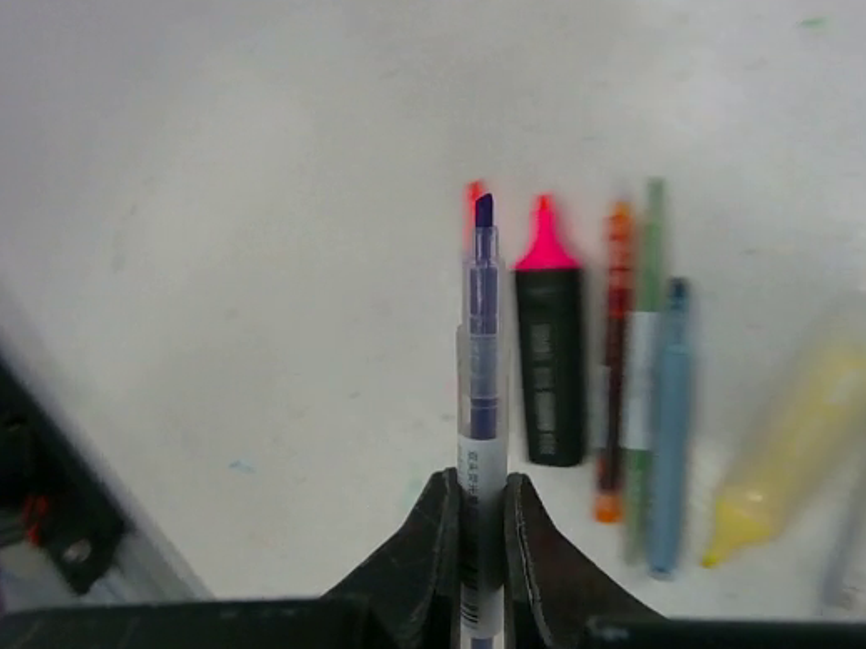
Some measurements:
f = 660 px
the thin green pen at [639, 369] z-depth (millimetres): 226
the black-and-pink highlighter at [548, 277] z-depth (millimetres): 230
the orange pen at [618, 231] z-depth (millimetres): 227
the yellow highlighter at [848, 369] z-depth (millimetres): 194
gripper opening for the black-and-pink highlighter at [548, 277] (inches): 0.9
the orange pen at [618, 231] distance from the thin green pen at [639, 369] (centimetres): 4.8
